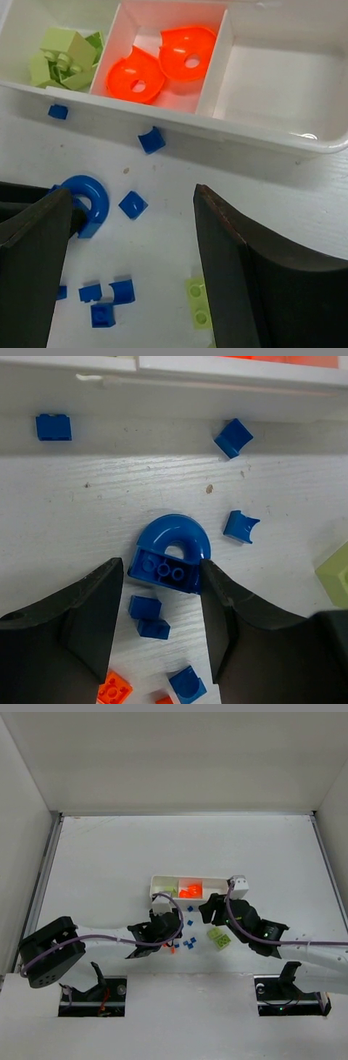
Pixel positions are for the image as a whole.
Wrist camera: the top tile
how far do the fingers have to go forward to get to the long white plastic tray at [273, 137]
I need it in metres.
Close to 0.042 metres.

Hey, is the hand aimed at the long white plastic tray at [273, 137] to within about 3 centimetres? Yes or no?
No.

